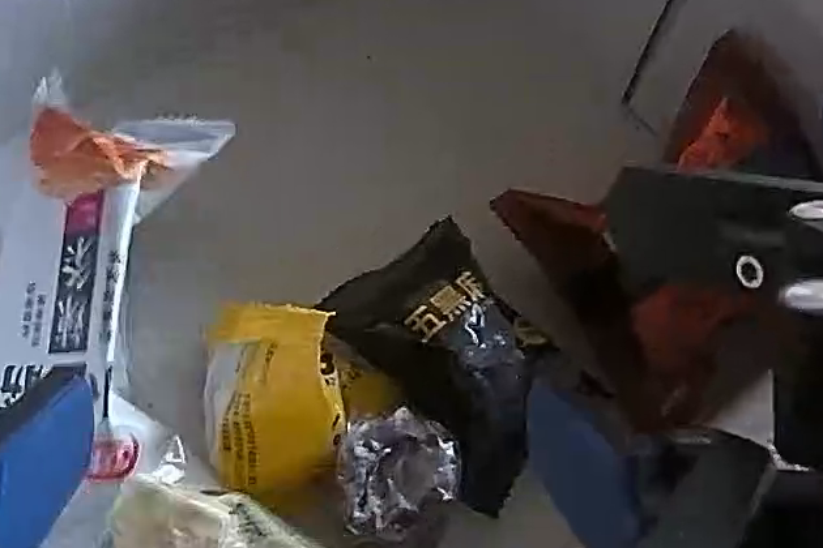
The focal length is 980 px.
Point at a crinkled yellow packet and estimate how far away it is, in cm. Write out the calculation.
Pixel: (274, 411)
Edge pixels: (274, 305), (274, 491)
Apparent size = 491 - 305 = 186 px
Physical size ≈ 4.5 cm
Depth = focal length × physical size / apparent size = 980 × 4.5 / 186 = 23.7 cm
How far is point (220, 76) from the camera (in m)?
0.331
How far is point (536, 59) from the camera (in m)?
0.349
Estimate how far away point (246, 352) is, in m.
0.235
